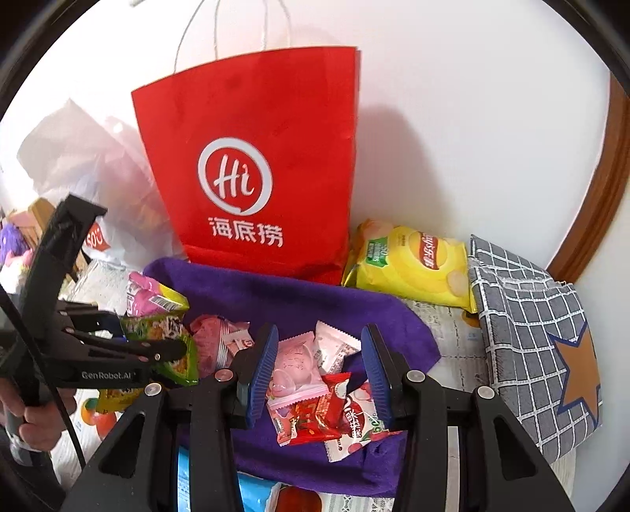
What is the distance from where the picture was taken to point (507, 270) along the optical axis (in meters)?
0.303

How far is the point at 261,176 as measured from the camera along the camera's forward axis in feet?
0.663

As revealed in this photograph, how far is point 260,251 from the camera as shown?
271 millimetres

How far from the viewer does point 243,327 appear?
264mm

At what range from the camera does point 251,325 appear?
0.271 metres

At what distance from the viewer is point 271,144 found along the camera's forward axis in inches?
6.98

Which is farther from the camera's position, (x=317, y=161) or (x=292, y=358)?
(x=292, y=358)

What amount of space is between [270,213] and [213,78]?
14.1 cm

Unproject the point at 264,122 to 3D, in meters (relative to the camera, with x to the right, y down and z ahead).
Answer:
(-0.044, -0.115, 0.163)

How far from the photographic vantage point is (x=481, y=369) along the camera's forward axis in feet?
0.756

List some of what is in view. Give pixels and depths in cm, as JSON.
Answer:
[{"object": "red paper bag", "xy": [252, 165], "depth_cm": 19.6}, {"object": "white wall", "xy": [473, 118], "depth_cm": 22.6}]

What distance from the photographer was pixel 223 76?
0.135m

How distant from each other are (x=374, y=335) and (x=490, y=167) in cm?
32.3

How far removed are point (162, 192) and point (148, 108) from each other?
0.108 metres

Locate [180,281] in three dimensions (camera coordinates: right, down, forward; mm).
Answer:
(-197, 19, 302)

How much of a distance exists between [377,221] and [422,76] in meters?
0.215

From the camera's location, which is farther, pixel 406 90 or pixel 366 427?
pixel 406 90

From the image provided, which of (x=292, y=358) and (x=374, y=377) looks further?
(x=292, y=358)
